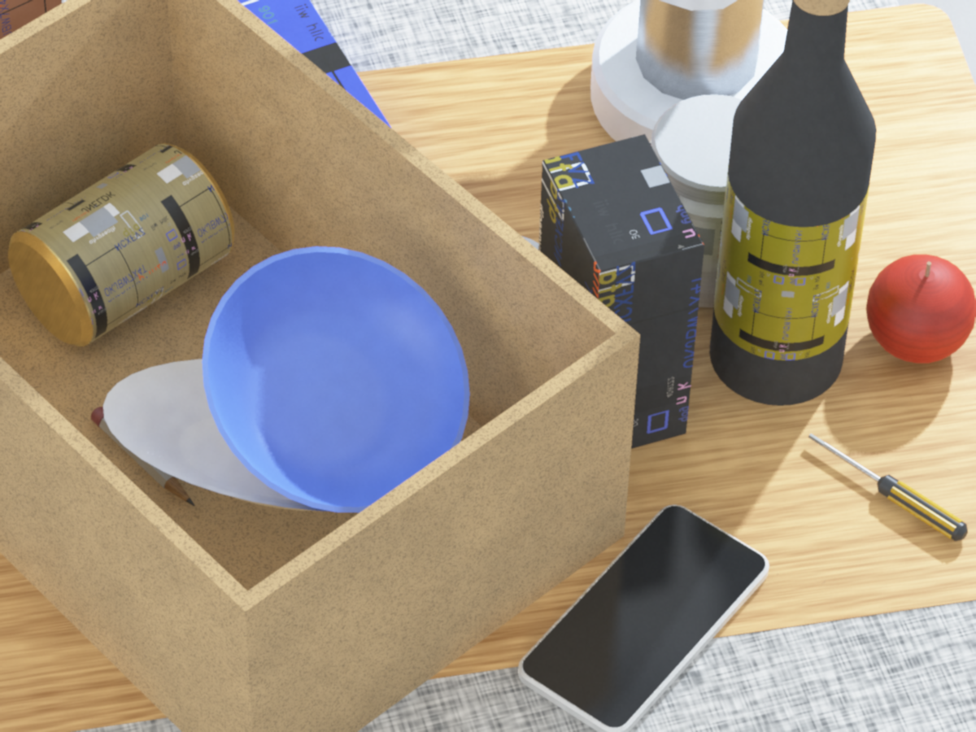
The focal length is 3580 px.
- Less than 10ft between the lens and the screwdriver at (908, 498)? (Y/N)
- Y
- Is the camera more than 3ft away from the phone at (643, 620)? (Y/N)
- Y
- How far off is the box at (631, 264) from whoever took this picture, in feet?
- 6.1ft
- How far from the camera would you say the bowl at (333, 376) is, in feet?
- 6.2ft
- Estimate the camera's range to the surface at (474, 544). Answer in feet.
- 6.0ft
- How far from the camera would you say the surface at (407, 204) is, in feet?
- 6.3ft
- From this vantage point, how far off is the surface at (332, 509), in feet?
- 6.0ft
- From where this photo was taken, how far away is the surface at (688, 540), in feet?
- 6.4ft
